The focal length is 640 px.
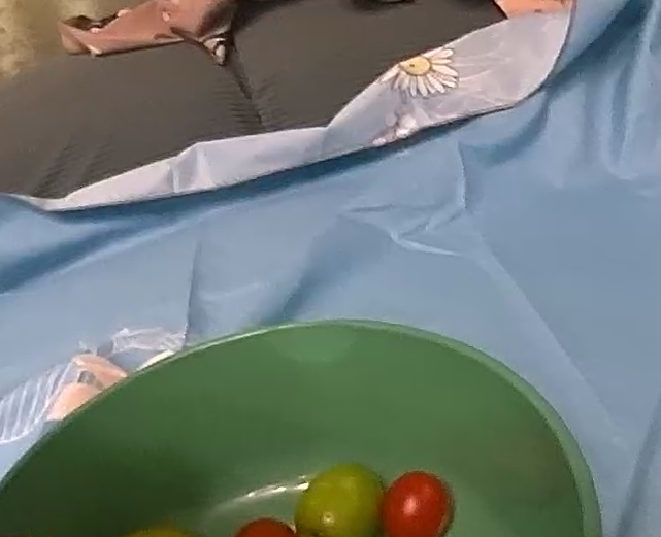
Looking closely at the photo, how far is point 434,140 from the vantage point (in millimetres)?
575

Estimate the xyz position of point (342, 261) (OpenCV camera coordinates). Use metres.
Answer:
(0.008, -0.005, 0.431)

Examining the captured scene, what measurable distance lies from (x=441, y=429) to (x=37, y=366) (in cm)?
31.5

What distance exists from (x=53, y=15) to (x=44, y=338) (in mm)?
734

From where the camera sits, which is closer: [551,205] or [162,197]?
[551,205]

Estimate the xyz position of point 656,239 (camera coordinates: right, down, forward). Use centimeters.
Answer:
(24.0, -3.6, 43.2)

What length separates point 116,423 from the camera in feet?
0.784

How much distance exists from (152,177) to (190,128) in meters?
0.066

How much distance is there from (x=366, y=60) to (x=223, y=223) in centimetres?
21.5

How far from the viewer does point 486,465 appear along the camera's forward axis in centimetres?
20.9

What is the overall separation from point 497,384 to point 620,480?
0.096m

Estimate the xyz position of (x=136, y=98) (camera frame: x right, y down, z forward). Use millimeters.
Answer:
(-187, -181, 612)

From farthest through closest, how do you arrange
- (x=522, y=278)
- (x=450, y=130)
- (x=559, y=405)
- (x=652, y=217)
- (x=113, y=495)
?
1. (x=450, y=130)
2. (x=652, y=217)
3. (x=522, y=278)
4. (x=559, y=405)
5. (x=113, y=495)

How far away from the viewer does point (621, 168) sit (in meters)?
0.527

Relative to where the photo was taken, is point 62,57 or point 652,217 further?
point 62,57

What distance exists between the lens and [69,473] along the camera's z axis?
22.5 centimetres

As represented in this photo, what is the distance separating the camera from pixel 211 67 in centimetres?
62.3

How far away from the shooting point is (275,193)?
0.596 metres

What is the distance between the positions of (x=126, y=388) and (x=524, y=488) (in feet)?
0.512

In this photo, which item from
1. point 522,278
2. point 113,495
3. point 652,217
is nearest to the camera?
point 113,495

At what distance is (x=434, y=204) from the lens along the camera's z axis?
18.83 inches

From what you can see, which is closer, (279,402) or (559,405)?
(279,402)

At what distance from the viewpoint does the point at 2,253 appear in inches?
22.38
